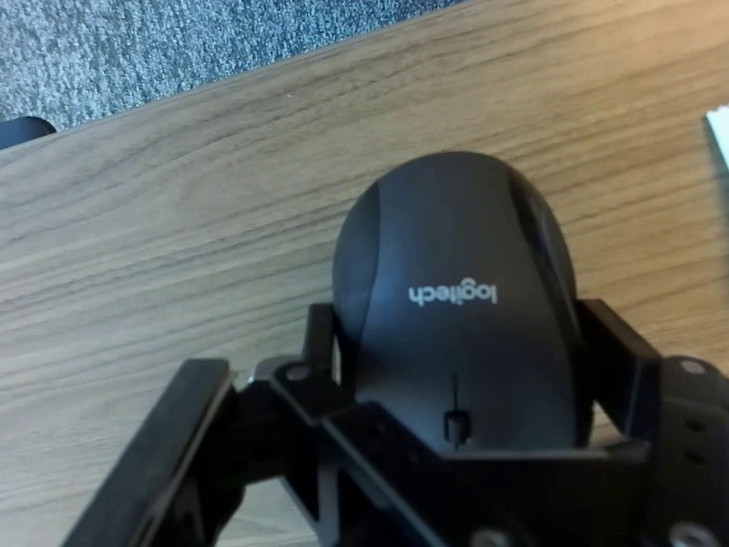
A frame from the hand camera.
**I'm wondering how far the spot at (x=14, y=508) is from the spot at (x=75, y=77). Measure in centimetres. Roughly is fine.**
about 90 cm

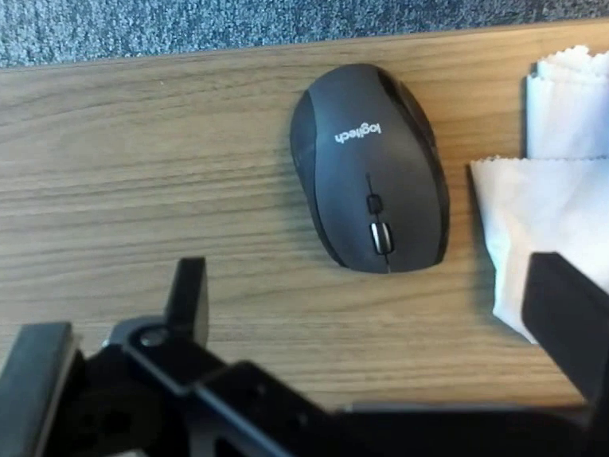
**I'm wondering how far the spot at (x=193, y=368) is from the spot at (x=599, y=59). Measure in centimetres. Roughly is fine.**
about 26 cm

